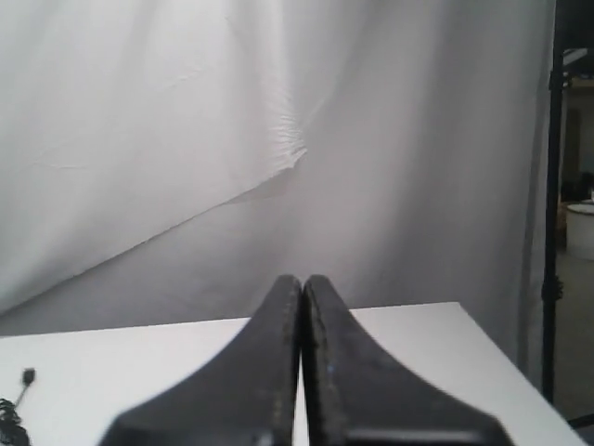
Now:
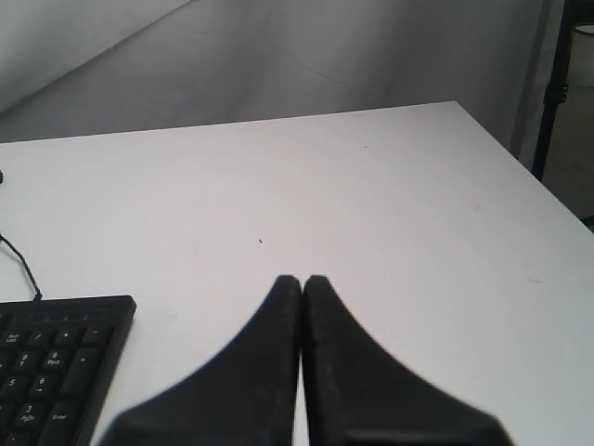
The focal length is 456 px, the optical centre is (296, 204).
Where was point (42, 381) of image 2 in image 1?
out of view
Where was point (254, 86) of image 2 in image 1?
[270, 274]
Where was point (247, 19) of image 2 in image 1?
[267, 219]
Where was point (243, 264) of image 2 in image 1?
out of view
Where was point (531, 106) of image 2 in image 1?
[530, 299]
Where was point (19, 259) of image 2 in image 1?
out of view
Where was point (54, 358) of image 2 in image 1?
out of view
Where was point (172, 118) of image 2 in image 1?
[191, 302]
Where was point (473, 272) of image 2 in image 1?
out of view
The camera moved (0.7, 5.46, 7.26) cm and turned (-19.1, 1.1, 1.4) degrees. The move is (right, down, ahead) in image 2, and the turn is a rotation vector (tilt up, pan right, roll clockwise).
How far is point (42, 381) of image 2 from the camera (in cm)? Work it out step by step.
In image 1: out of view, so can't triangulate
Depth: about 28.6 cm
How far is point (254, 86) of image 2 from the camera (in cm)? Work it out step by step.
In image 1: (270, 274)
Lens distortion: small
Corrected for the turn = (270, 274) rotated by (19.1, -1.1, -1.4) degrees = (261, 121)
Shift in y = 121 - 86 = 35 px
Pixels from centre = 121 - 204 = -83 px
Depth = (focal length * move down - pixels from centre * move ahead) / shift = (456 * 5.46 - (-83) * 7.26) / 35 = (2489.76 - (-602.58)) / 35 = 3092.34 / 35 = 88.4 cm
